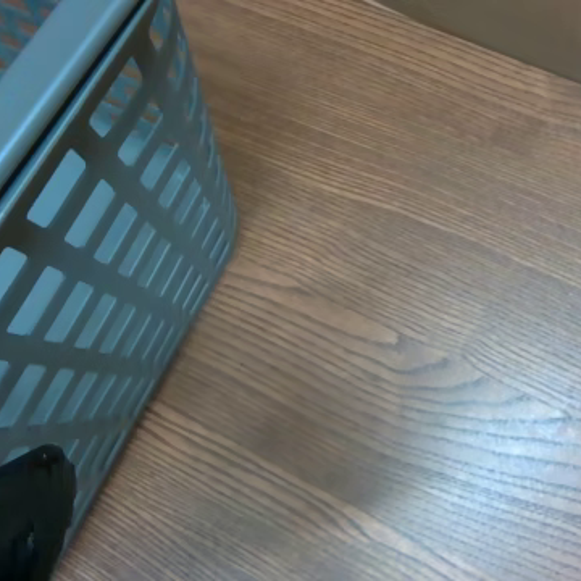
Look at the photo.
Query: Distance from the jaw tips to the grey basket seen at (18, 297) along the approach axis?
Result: About 0.078 m
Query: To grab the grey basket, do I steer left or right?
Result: Left
